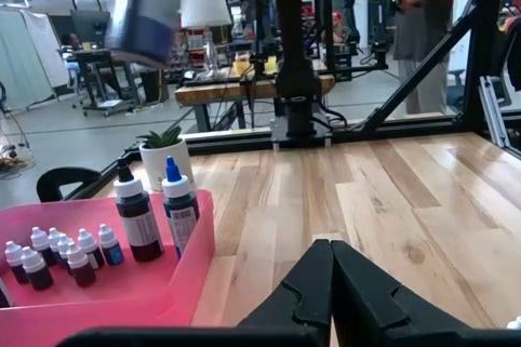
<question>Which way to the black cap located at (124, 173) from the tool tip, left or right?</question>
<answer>Left!</answer>
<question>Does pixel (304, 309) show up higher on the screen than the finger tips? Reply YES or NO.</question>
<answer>NO.</answer>
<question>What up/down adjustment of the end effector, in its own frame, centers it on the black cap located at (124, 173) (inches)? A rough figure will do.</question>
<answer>The gripper's vertical error to the black cap located at (124, 173), expressed in its own frame, is 2 inches down.</answer>
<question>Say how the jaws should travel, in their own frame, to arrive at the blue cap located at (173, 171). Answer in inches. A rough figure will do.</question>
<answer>The TCP reaches the blue cap located at (173, 171) after a tool-frame translation of 6 inches left, 2 inches down and 10 inches forward.</answer>
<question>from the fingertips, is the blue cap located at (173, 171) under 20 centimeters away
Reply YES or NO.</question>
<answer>NO</answer>
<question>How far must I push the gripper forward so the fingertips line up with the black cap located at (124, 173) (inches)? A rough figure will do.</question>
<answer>The black cap located at (124, 173) is 11 inches ahead.</answer>
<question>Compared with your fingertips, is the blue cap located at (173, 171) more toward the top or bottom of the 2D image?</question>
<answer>The blue cap located at (173, 171) is nearer the top of the 2D image than the fingertips.</answer>
